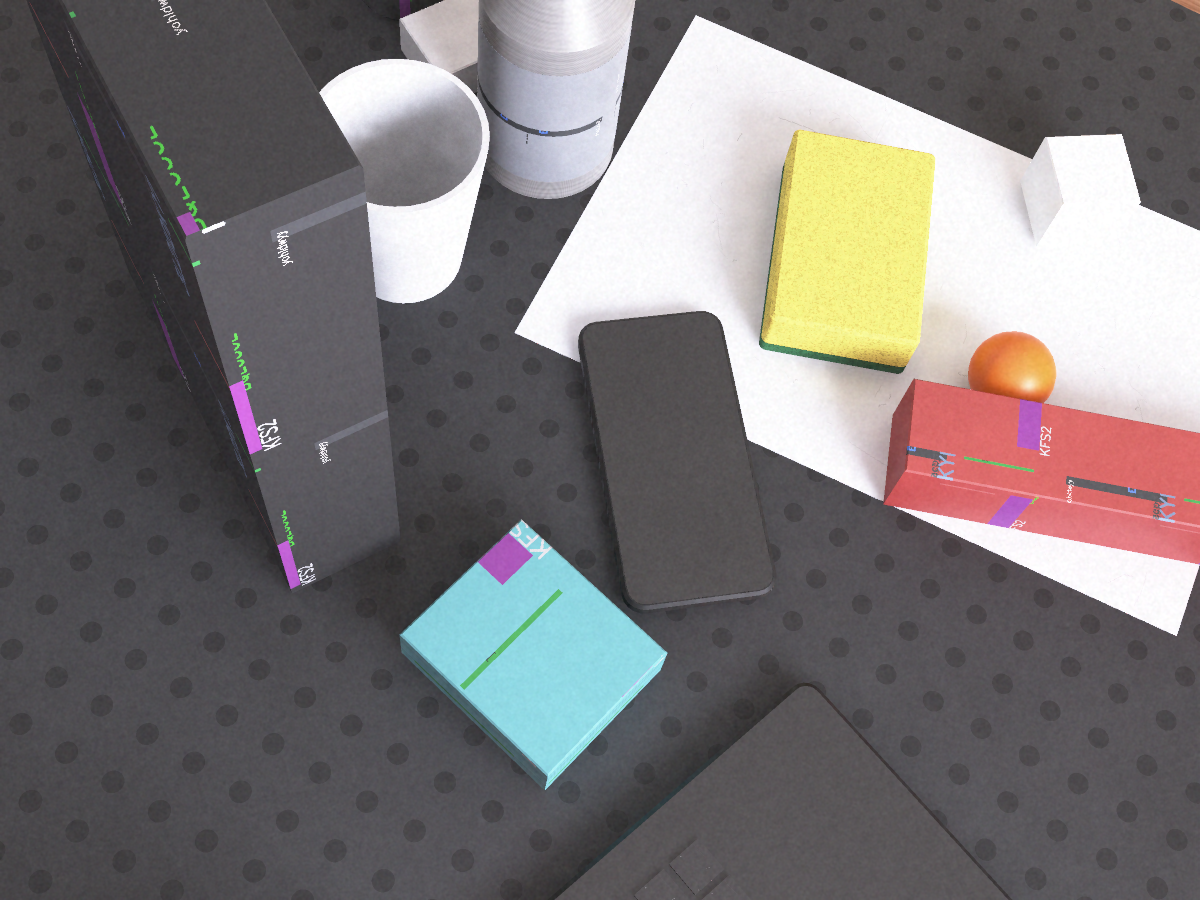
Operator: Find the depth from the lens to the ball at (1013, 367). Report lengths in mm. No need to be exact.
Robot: around 715 mm
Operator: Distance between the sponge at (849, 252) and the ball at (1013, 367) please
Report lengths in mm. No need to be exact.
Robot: around 93 mm
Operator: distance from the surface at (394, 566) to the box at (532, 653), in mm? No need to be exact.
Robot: around 81 mm
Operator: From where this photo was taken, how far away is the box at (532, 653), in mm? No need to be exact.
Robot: around 654 mm
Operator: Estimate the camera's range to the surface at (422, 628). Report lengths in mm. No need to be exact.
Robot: around 655 mm
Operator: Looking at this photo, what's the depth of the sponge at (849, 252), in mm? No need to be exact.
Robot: around 741 mm
